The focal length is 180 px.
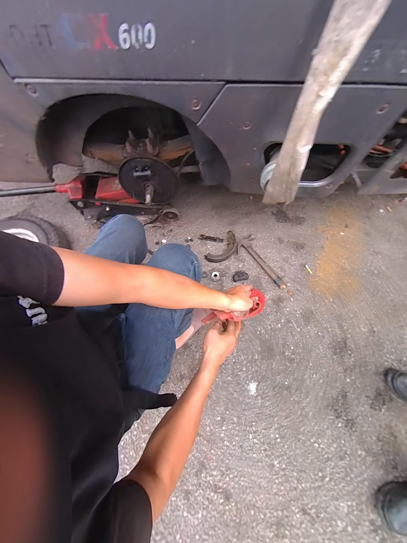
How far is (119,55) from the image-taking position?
337mm

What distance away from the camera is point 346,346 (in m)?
0.767

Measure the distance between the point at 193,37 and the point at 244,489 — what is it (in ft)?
3.972

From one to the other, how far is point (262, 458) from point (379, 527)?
40.7 cm

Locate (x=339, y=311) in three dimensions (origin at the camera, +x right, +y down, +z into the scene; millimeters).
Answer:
(620, 181, 811)

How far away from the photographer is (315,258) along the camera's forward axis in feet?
2.952

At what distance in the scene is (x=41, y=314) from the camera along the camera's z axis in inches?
8.05

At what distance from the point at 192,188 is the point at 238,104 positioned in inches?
25.75

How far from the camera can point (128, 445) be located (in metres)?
0.652

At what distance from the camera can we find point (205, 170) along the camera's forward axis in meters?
0.671

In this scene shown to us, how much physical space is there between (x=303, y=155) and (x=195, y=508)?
3.534 feet

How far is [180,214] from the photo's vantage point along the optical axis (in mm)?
996

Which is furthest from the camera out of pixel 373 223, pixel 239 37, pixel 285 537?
pixel 373 223

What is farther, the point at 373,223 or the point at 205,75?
the point at 373,223

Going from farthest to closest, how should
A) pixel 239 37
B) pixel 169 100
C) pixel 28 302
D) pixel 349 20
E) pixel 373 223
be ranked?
pixel 373 223, pixel 169 100, pixel 239 37, pixel 349 20, pixel 28 302

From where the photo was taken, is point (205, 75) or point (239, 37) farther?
point (205, 75)

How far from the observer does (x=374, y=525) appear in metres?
0.590

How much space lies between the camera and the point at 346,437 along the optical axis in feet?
2.169

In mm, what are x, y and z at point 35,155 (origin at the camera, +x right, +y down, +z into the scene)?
(-511, -353, 541)

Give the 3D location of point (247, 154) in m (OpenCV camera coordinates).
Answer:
(0.131, -0.353, 0.536)

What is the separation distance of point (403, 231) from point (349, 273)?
42.9 cm

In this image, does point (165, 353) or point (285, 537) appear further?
point (285, 537)

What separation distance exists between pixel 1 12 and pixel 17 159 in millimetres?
358
